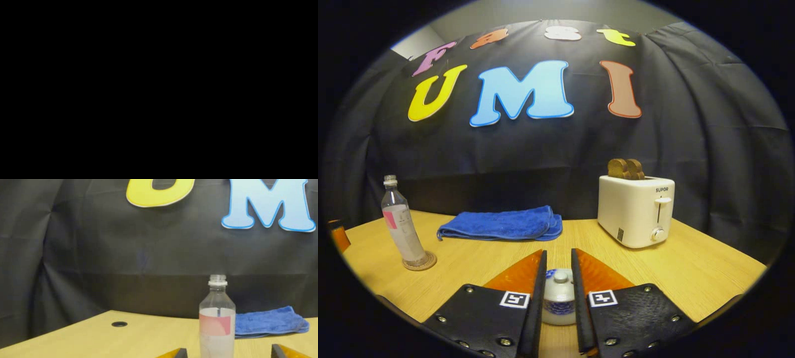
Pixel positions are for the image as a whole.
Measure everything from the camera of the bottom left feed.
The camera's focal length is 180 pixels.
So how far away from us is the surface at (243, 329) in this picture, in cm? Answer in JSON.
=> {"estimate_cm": 45.9}
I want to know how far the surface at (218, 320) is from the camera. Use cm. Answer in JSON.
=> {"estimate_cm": 26.9}
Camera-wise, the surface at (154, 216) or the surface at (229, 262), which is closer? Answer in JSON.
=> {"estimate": "surface at (229, 262)"}
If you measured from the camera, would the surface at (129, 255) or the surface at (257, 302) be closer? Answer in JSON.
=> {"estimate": "surface at (257, 302)"}
